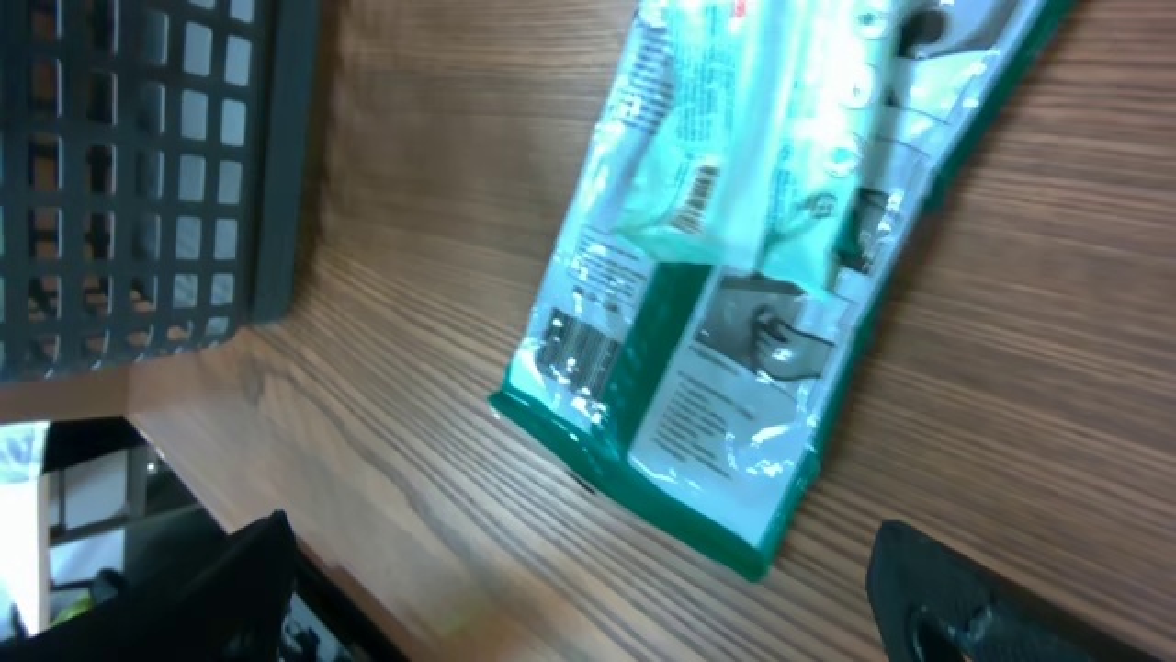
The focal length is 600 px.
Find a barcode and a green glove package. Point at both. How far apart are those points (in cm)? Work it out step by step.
Barcode: pixel (577, 355), depth ≈ 25.1 cm
Green glove package: pixel (680, 374), depth ≈ 23.0 cm
Difference across the image ≈ 4.0 cm
Depth difference = 25.1 − 23.0 = 2.1 cm
Distance = √(difference across the image² + depth difference²) = √(4.0² + 2.1²) = 4.5 cm
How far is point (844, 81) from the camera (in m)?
0.167
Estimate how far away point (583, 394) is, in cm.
25.2
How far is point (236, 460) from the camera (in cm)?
52.0
